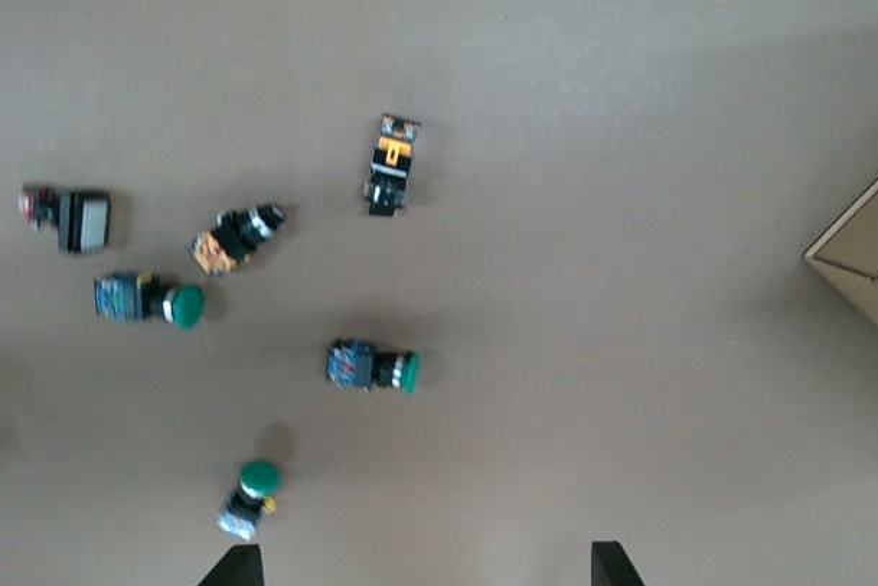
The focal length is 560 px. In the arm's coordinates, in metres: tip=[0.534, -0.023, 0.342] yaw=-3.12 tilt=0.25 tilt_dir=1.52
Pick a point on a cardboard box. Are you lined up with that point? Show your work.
Cardboard box: at (870, 253)
Going straight down, the gripper lands at: (454, 274)
Offset right in the image ≈ 0.314 m
Offset up in the image ≈ 0.028 m
Image right, in the arm's axes = (cos(yaw), sin(yaw)) = (cos(-3.12), sin(-3.12)) = (-1.000, -0.022)
Image up, in the arm's axes = (-sin(yaw), cos(yaw)) = (0.022, -1.000)
Move = offset right · image right + offset up · image up = 0.314 · (-1.000, -0.022) + 0.028 · (0.022, -1.000) = (-0.313, -0.035) m
Target = tip + move = (0.534, -0.023) + (-0.313, -0.035) = (0.221, -0.058) m
Length of the move = √((-0.313)² + (-0.035)²) = 0.315 m
Lined up (within 0.02 m)? 0.315 ≥ 0.02, so no
